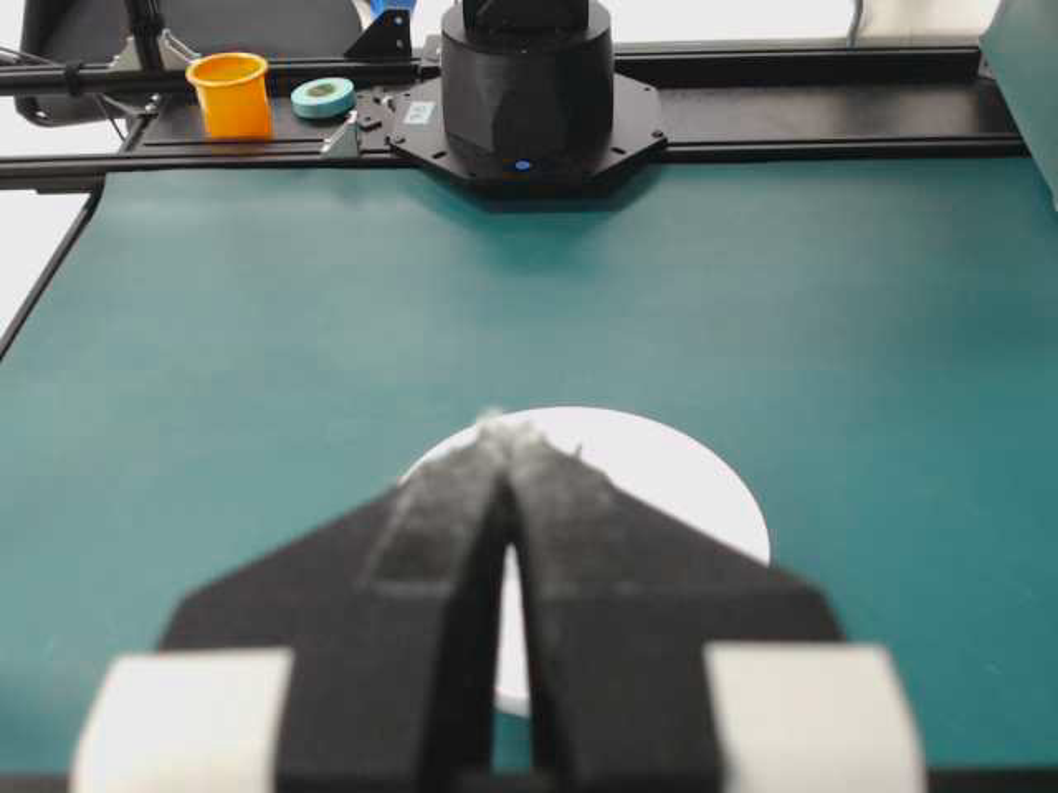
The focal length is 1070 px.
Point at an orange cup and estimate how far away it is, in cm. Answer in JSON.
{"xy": [232, 93], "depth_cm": 81.7}
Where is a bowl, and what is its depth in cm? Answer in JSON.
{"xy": [693, 479], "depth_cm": 45.9}
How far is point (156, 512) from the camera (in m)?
0.53
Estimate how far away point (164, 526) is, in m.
0.52
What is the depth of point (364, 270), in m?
0.70
